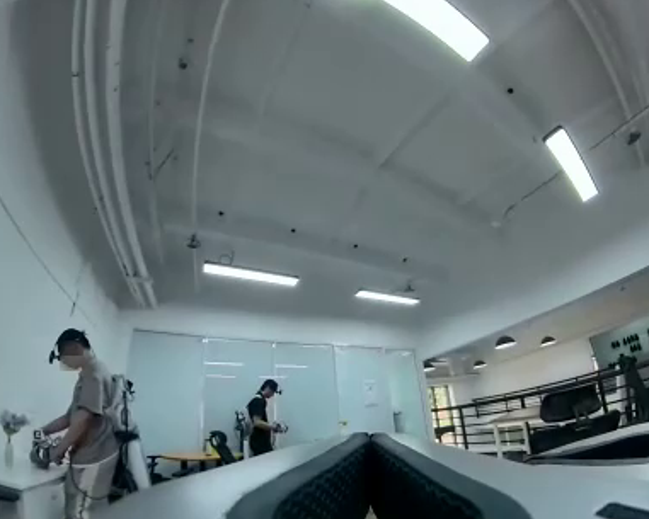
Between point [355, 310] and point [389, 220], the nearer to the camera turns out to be point [389, 220].
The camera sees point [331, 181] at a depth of 3.2 m.
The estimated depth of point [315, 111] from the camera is 2.5 m.
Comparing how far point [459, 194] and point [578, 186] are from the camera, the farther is point [459, 194].
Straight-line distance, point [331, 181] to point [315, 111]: 0.9 m.
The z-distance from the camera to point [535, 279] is 3.2 m.
